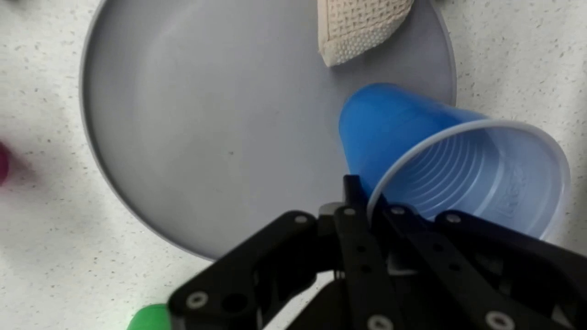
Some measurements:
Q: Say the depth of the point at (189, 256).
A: 306 mm
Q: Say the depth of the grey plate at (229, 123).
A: 252 mm
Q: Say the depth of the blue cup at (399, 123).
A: 158 mm
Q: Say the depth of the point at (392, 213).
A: 127 mm
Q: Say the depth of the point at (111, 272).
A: 304 mm
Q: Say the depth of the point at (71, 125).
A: 243 mm
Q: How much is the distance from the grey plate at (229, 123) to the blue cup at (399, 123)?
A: 137 mm
